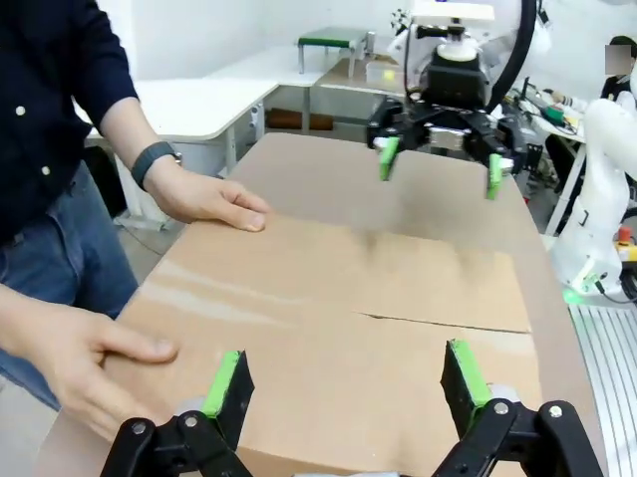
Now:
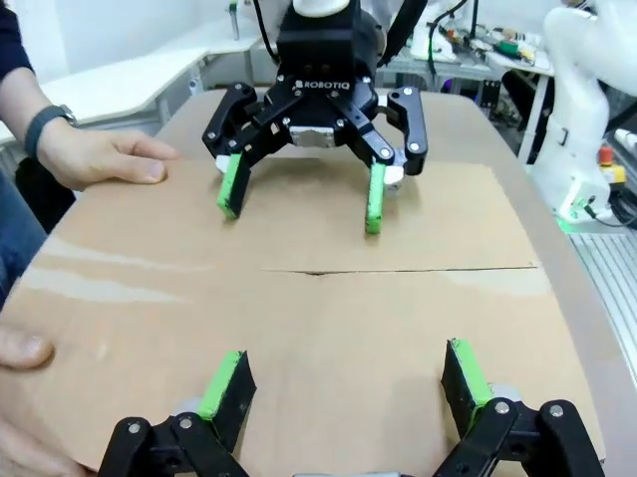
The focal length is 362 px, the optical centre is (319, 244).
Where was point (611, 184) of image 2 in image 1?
[624, 262]
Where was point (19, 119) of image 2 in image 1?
[128, 145]
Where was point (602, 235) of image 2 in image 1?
[608, 309]
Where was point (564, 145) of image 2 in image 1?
[584, 226]
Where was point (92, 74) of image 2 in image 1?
[162, 86]
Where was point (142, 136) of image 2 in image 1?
[242, 189]
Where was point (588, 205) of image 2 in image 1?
[599, 281]
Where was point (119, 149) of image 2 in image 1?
[224, 197]
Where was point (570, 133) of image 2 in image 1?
[590, 216]
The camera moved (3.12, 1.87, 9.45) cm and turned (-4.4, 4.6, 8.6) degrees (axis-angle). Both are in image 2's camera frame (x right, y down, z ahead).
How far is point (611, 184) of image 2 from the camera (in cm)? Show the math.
In image 1: (624, 262)
Lens distortion: too large to triangulate
Depth ≈ 62.1 cm
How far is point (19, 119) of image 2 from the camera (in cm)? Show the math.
In image 1: (128, 145)
Lens distortion: too large to triangulate
Depth ≈ 25.8 cm
